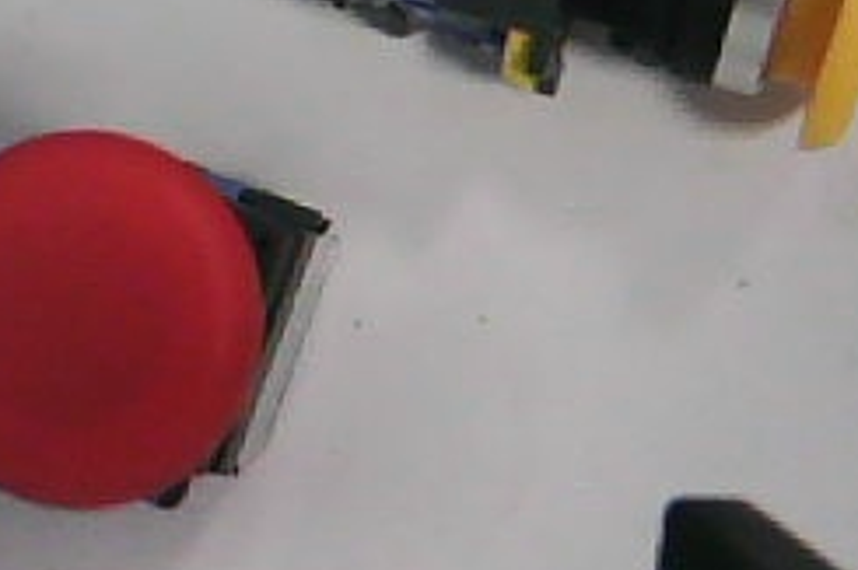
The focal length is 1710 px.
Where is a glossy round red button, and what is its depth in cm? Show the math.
Position in the image: (85, 285)
Edges: (85, 134), (85, 505)
Size in pixels = 505 − 134 = 371 px
Actual size ≈ 4.0 cm
Depth = focal length × actual size ÷ size in pixels = 1710 × 4.0 ÷ 371 = 18.4 cm
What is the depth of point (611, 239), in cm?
24.9
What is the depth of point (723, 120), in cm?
24.7
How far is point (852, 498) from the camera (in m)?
0.239
